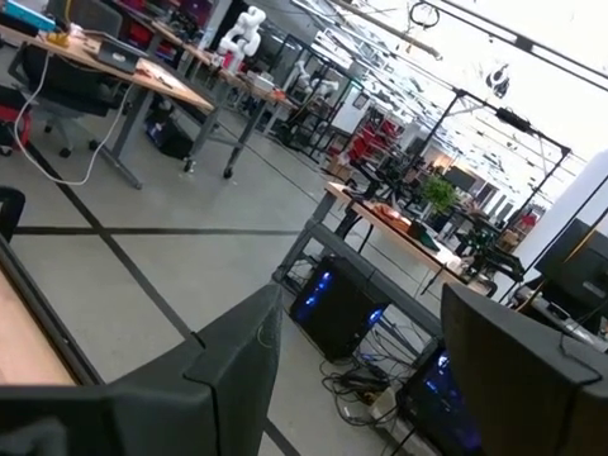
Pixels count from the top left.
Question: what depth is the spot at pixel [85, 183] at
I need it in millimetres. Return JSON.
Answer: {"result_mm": 2771}

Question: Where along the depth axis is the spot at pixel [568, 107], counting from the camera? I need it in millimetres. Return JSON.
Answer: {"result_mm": 3855}

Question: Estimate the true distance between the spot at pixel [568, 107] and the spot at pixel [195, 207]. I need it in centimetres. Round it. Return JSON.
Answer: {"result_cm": 365}

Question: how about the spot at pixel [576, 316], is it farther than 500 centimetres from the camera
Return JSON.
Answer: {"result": false}

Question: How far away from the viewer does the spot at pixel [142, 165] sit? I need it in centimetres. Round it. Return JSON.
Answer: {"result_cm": 352}

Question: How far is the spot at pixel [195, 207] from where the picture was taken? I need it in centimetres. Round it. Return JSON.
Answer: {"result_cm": 336}

